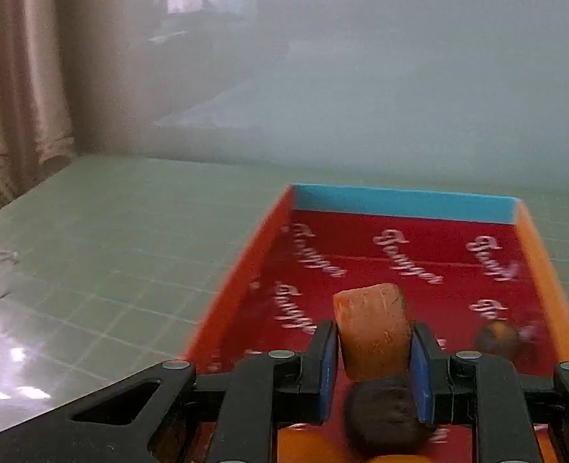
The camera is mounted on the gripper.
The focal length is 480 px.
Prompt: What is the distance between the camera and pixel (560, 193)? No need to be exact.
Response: 44 centimeters.

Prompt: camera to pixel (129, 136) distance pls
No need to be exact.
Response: 64 centimeters.

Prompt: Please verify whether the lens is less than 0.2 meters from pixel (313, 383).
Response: Yes.

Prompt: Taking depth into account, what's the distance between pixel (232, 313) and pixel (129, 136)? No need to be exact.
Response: 47 centimeters.

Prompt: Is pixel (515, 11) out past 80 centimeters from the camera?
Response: No.

